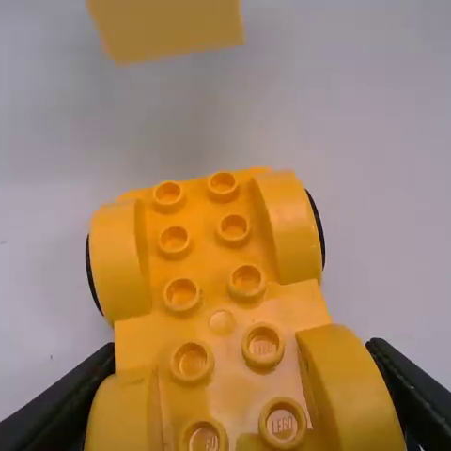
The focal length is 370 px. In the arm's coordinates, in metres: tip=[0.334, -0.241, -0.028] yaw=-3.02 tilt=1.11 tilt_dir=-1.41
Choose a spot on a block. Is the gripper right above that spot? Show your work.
Block: at (170, 26)
Going straight down, the gripper lands at: (244, 362)
Error right in the image ≈ -0.011 m
Error up in the image ≈ 0.058 m
Image right, in the arm's axes = (cos(yaw), sin(yaw)) = (cos(-3.02), sin(-3.02)) = (-0.993, -0.121)
Image up, in the arm's axes = (-sin(yaw), cos(yaw)) = (0.121, -0.993)
Move = error right × image right + error up × image up = -0.011 × (-0.993, -0.121) + 0.058 × (0.121, -0.993) = (0.018, -0.056) m
Goal = tip + move = (0.334, -0.241) + (0.018, -0.056) = (0.352, -0.297) m
Length of the move = √(0.018² + (-0.056)²) = 0.059 m
Lined up (within 0.02 m)? 0.059 ≥ 0.02, so no
